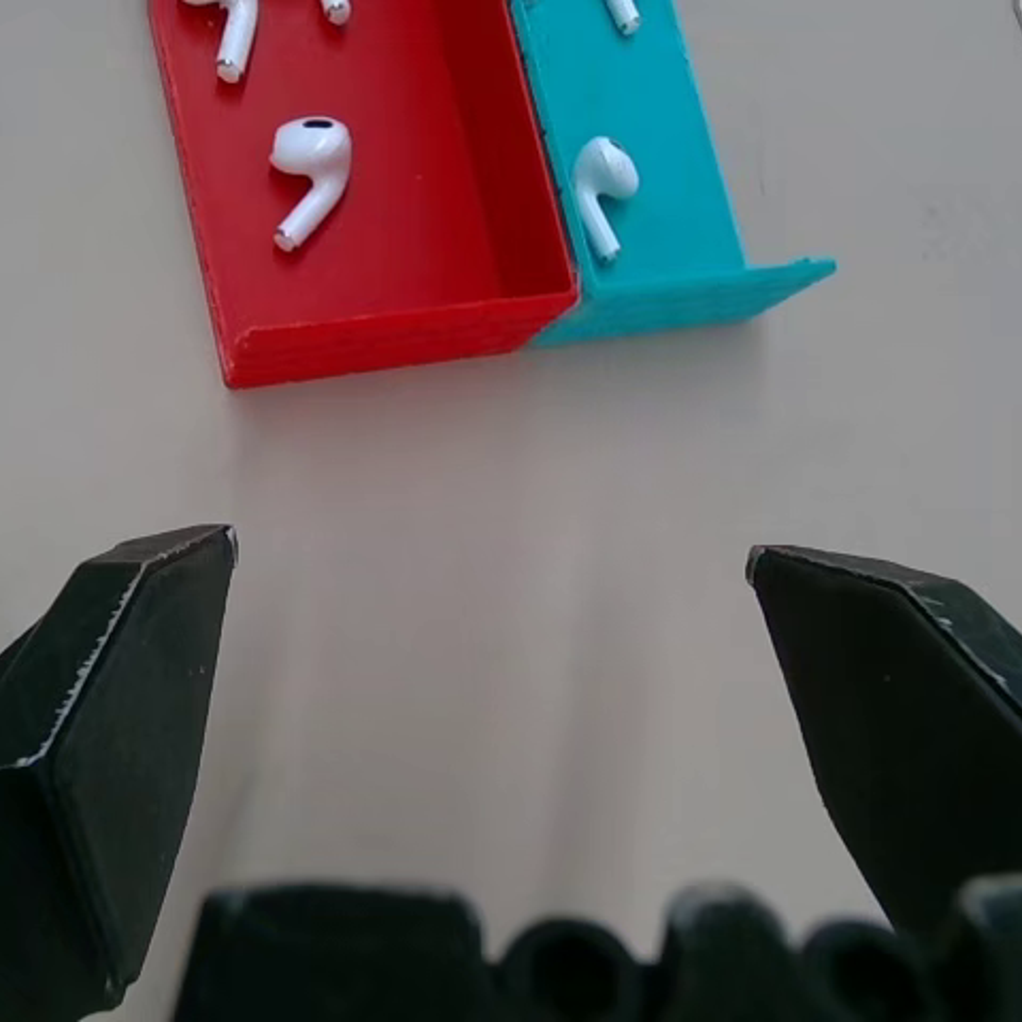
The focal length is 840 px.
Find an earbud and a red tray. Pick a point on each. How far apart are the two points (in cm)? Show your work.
Earbud: pixel (311, 147), depth ≈ 18.6 cm
Red tray: pixel (439, 260), depth ≈ 20.9 cm
Difference across the image ≈ 3.4 cm
Depth difference = 20.9 − 18.6 = 2.3 cm
Straight-line distance = √(difference across the image² + depth difference²) = √(3.4² + 2.3²) = 4.1 cm
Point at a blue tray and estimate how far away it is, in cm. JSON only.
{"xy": [624, 96], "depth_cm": 23.1}
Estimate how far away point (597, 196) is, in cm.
22.1
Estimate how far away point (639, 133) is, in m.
0.230
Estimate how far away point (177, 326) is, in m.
0.186
